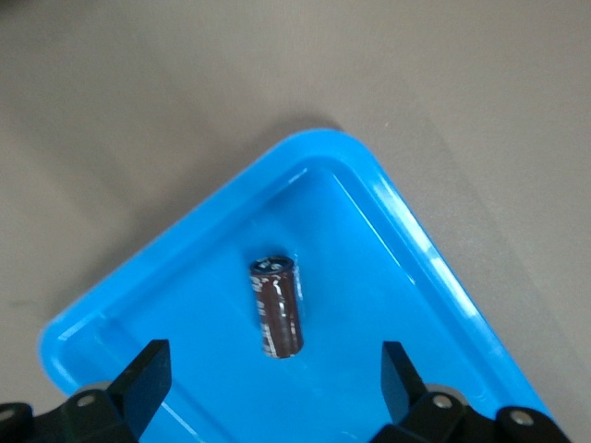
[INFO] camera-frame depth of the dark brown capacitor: 22.3 cm
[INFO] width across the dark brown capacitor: 2.6 cm
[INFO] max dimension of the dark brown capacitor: 6.7 cm
